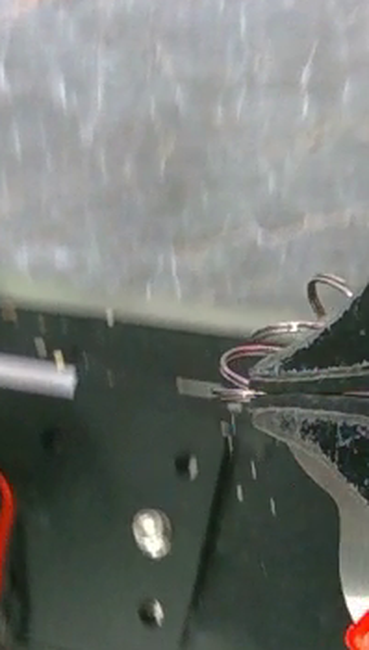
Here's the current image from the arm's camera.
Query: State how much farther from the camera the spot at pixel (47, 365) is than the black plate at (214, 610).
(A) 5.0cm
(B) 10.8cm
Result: A
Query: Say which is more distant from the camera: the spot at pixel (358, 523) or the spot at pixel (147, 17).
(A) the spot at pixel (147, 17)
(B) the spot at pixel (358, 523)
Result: A
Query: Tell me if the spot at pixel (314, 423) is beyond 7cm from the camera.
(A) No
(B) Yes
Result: B
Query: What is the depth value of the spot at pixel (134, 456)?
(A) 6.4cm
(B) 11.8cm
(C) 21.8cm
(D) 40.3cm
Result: C
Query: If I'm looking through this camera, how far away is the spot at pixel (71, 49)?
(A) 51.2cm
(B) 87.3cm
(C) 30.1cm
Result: C
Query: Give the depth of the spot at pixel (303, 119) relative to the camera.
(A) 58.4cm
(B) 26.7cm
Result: B
